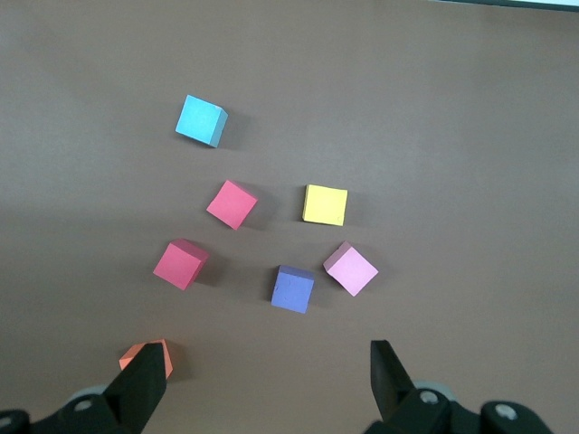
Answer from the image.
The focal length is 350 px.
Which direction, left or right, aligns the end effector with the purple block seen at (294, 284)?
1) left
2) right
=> 2)
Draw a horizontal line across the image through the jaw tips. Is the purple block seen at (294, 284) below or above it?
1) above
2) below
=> 1)
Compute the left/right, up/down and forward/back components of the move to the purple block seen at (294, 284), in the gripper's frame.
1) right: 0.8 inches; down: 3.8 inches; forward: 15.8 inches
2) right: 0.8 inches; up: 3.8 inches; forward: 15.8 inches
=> 1)
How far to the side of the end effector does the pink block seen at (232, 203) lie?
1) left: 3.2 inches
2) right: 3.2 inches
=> 1)
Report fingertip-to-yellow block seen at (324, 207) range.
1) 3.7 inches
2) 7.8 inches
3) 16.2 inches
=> 3)
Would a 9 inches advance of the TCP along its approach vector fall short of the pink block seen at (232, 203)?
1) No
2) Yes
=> 2)
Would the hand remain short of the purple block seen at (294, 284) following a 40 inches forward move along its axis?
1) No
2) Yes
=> 1)
